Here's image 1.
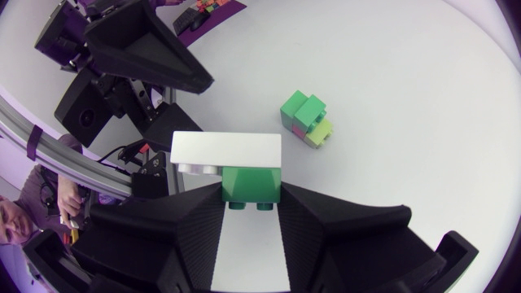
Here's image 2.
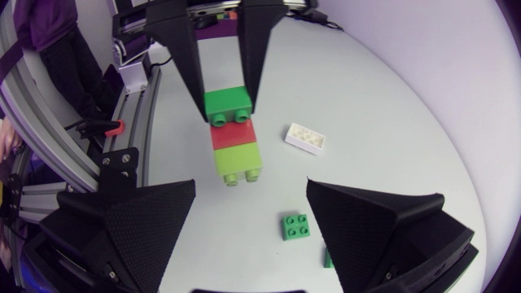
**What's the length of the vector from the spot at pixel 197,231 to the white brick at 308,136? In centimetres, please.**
22.8 cm

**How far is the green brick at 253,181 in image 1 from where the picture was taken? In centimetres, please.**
10.1 cm

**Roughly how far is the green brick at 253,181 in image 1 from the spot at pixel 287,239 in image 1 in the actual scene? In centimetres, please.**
3.7 cm

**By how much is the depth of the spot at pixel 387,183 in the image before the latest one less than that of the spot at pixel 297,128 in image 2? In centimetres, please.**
14.8 cm

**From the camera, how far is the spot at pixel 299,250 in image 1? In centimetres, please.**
6.0 cm

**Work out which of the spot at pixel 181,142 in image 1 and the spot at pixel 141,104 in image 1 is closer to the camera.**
The spot at pixel 181,142 in image 1

